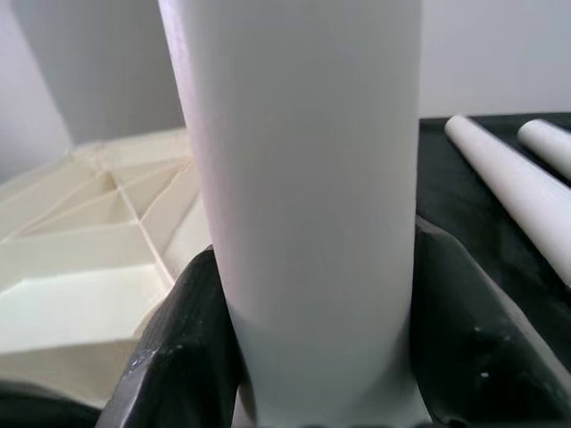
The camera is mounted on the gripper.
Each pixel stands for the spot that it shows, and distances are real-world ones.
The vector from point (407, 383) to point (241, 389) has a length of 0.032 m.
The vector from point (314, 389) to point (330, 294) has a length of 0.020 m.
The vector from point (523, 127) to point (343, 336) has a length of 0.477 m.
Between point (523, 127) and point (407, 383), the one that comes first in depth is point (407, 383).
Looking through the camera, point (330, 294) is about 0.057 m away.
